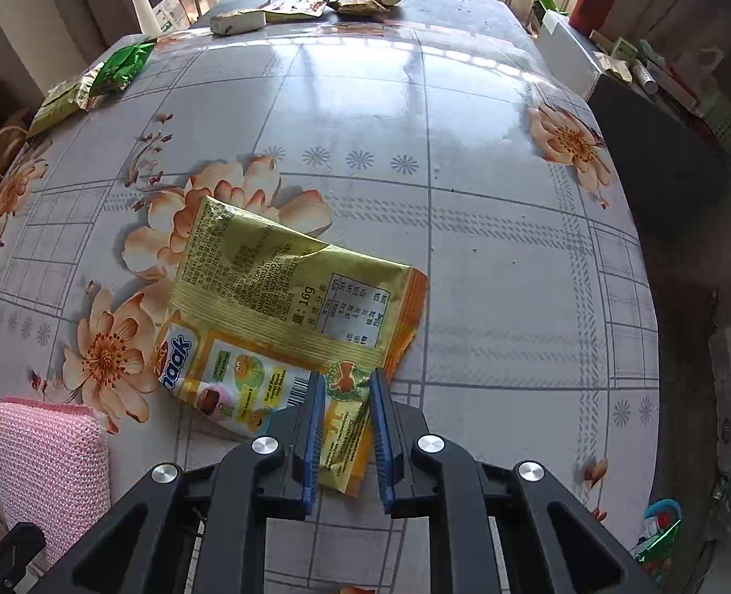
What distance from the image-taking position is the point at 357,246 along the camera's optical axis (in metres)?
0.16

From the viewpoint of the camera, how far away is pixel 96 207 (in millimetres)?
164

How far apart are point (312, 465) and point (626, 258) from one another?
0.715 feet

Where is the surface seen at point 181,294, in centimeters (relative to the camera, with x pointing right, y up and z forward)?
(-7.7, 0.1, 12.4)

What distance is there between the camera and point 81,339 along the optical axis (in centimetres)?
13.3

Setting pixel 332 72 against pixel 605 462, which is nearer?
pixel 605 462

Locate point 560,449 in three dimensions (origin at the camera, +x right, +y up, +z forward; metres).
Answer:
(0.096, -0.072, 0.127)

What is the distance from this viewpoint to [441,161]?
18.1 centimetres

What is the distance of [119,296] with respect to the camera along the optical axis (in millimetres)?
143

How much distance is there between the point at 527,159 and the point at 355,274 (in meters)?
0.15

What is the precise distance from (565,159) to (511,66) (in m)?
0.16

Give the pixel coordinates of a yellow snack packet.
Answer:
(289, 314)

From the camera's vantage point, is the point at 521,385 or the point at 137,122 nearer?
the point at 521,385

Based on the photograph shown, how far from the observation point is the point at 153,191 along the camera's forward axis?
0.17 m

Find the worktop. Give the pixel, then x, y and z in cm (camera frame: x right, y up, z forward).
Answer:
(482, 205), at (6.5, 5.1, 17.1)

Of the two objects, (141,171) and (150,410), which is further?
(141,171)

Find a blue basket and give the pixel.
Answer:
[662,531]

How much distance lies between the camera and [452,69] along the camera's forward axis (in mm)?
224

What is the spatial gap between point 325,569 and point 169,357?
114mm

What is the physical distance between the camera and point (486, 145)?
0.620 ft
